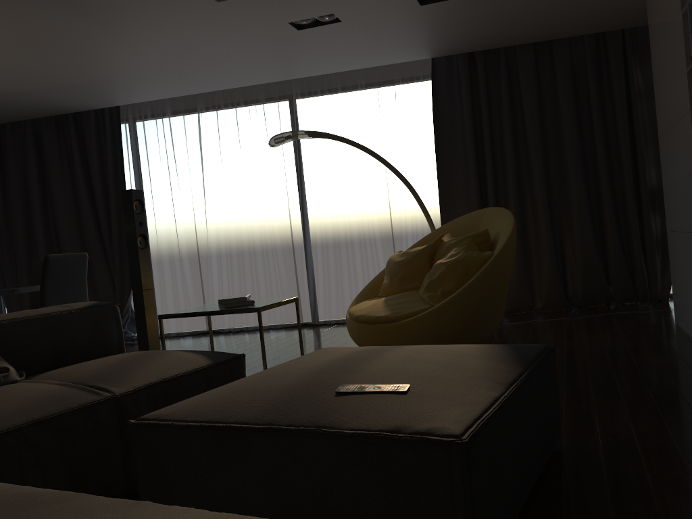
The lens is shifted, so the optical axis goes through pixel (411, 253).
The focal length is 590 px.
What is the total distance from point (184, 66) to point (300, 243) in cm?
212

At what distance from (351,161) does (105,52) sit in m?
2.49

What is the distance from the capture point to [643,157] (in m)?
5.41

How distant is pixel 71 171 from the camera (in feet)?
21.6

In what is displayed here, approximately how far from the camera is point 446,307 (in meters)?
3.41

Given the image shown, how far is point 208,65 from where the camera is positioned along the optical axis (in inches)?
203

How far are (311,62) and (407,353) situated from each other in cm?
400

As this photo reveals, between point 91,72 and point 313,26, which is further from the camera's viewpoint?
point 91,72

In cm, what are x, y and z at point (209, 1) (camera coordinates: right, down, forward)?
(-132, -164, 388)

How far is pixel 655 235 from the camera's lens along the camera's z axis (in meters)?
5.48

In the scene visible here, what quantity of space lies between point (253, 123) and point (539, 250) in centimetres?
331

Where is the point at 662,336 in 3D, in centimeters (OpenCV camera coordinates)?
(171, 56, 406)

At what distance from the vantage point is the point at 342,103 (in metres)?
6.26

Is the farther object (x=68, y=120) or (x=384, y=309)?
(x=68, y=120)

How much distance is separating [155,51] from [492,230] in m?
3.01

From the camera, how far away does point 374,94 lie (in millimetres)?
6185

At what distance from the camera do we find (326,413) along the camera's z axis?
1.55 m

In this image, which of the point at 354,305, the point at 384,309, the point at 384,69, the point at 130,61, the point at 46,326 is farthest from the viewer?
the point at 384,69

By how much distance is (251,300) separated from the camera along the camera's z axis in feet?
10.5

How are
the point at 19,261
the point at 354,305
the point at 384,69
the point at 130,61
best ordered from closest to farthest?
the point at 354,305, the point at 130,61, the point at 384,69, the point at 19,261

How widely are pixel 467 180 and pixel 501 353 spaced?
12.5 feet

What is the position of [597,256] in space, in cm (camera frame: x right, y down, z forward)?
(175, 3, 559)

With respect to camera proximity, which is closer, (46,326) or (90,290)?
(46,326)
